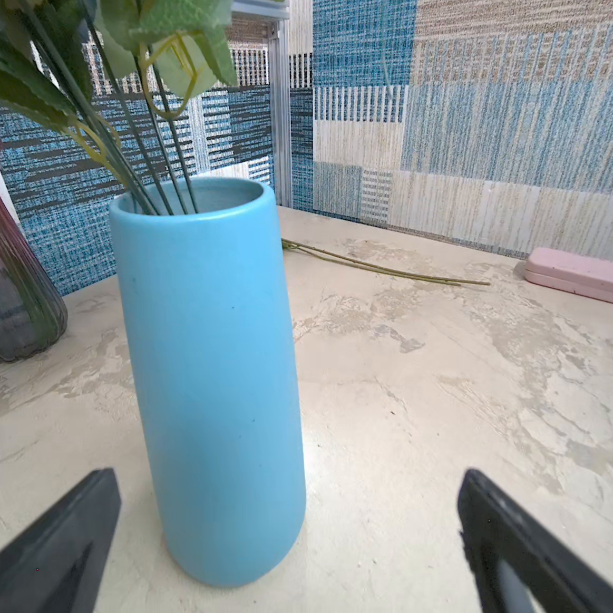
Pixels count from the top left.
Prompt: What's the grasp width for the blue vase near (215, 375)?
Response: Around 78 mm, I'd say.

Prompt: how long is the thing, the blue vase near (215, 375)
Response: I make the blue vase near (215, 375) about 220 mm.

